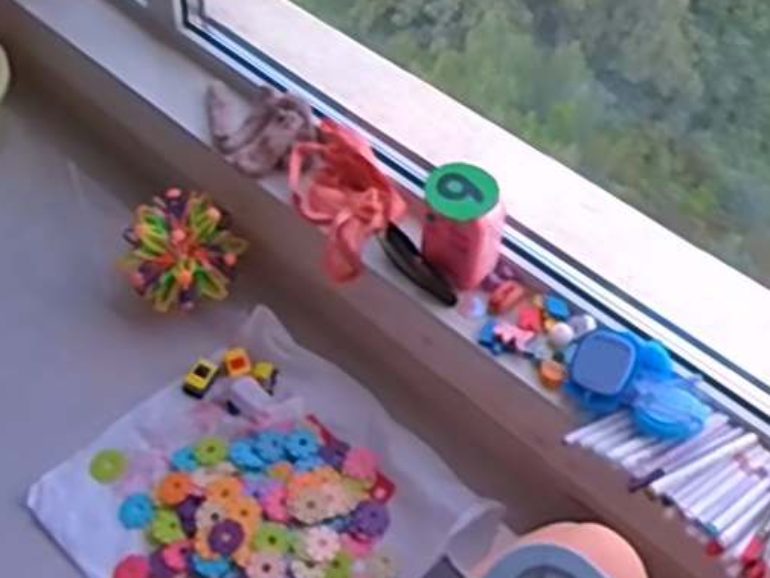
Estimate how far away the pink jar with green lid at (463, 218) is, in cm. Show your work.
Edges: (467, 163), (461, 291)
True span ~ 16.2 cm
Span in the image = sqrt((467 - 461)**2 + (291 - 163)**2) = 128 px
Focal length ~ 910 px
Distance from the camera = focal length * true span / span in the image = 910 * 16.2 / 128 = 115.2 cm
